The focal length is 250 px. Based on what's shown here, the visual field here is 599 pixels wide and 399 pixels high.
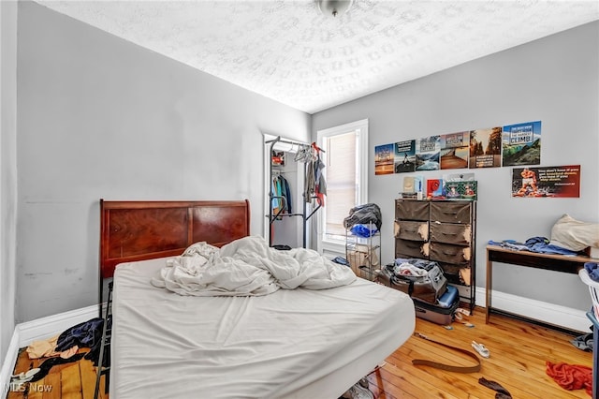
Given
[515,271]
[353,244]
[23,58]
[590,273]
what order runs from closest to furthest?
[590,273], [23,58], [515,271], [353,244]

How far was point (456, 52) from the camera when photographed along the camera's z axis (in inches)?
99.3

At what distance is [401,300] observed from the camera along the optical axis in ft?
4.71

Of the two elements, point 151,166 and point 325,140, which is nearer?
point 151,166

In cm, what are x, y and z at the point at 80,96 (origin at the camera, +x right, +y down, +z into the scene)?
(-184, -86, 211)

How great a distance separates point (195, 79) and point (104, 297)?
2.37m

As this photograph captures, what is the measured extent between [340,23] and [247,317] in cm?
228

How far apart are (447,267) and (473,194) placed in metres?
0.81

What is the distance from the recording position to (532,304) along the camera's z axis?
7.58 feet

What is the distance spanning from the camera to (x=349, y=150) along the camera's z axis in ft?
12.5

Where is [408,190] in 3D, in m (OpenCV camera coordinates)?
(1.35, -0.11, 3.10)

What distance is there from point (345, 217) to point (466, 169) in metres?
1.58

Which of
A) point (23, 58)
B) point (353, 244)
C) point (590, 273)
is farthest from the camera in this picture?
point (353, 244)

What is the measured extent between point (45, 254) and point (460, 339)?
11.1 ft

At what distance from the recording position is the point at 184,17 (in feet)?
6.69

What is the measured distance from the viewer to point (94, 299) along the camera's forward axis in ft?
7.16

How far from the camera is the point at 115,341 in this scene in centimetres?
103

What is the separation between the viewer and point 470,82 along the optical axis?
268 centimetres

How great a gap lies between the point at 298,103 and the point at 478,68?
2.25 meters

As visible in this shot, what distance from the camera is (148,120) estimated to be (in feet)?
8.14

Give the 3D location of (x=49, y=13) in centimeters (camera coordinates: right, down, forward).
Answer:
(-197, -146, 197)

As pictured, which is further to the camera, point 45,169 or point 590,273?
point 45,169

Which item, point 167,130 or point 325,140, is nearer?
point 167,130
